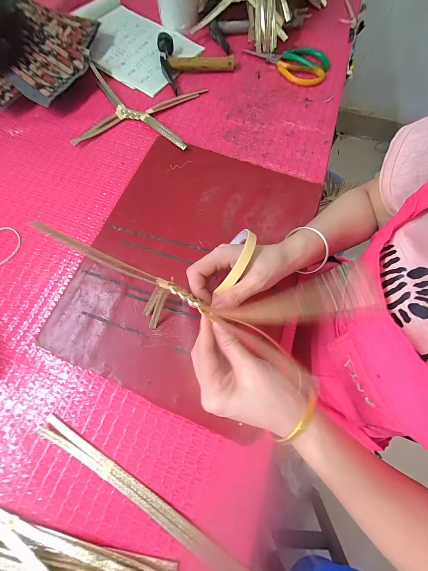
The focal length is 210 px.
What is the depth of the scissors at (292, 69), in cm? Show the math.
Edges: (249, 54), (326, 54)
Physical size parallel to the image plane ≈ 16.3 cm
Size in the image = 326 − 249 = 77 px
Distance = focal length × physical size / size in the image = 210 × 16.3 / 77 = 44.5 cm
